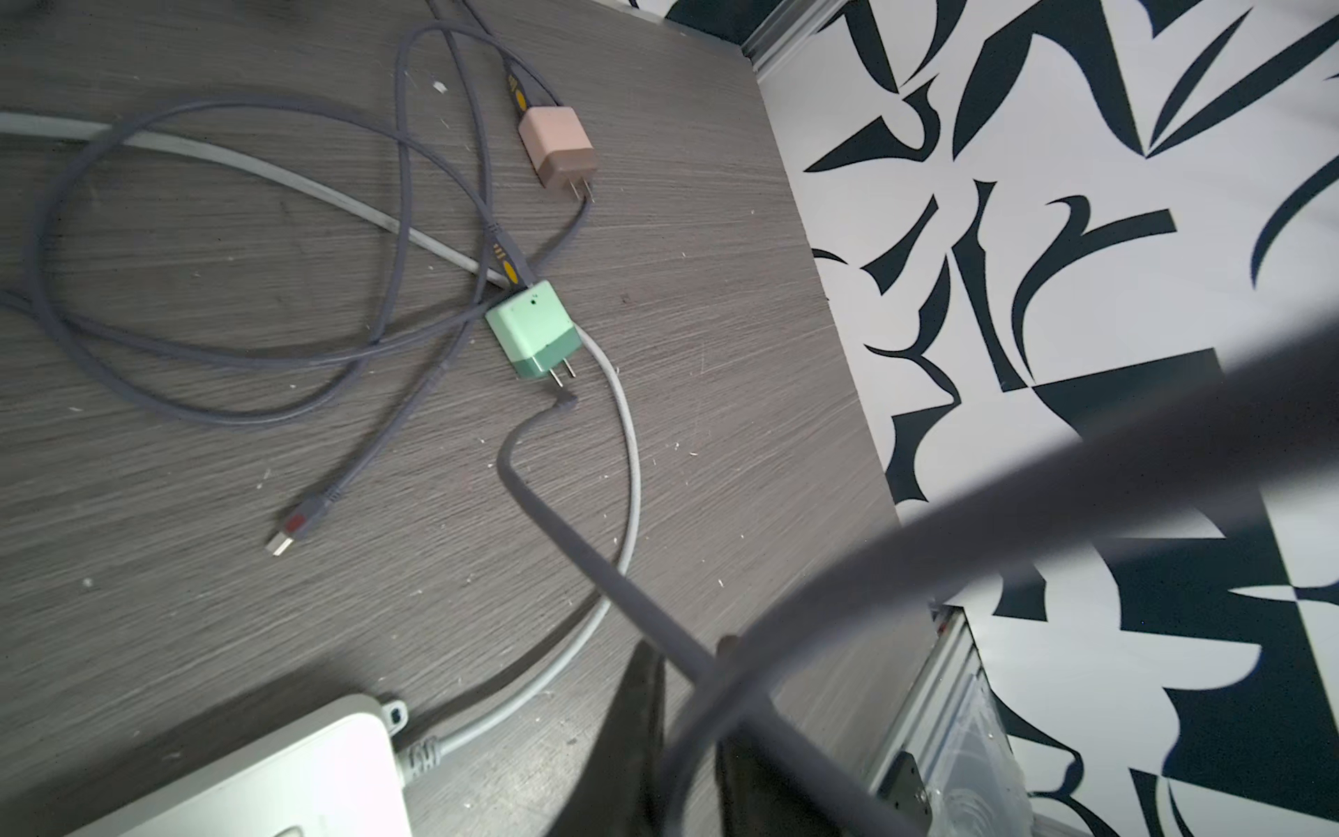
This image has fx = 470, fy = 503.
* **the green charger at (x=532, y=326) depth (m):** 0.28
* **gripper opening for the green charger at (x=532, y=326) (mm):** 44
